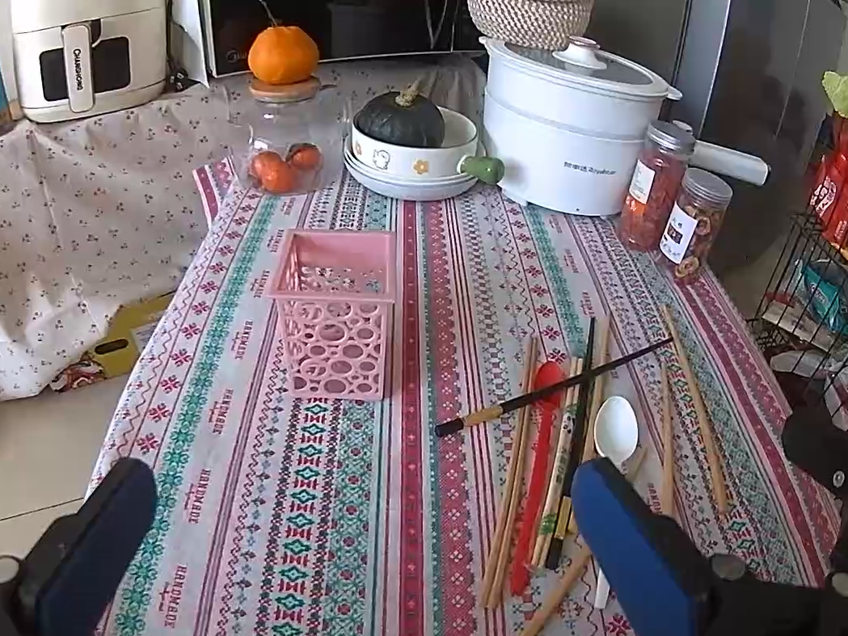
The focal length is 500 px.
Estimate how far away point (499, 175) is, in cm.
50.8
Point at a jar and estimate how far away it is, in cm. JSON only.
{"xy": [668, 143], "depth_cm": 41.9}
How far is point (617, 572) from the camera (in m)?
0.079
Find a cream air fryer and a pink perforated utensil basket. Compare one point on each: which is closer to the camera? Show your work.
Cream air fryer: pixel (90, 41), depth ≈ 46.4 cm
Pink perforated utensil basket: pixel (314, 304), depth ≈ 29.7 cm
Comparison: 29.7 < 46.4
Answer: pink perforated utensil basket
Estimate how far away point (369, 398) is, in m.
0.353
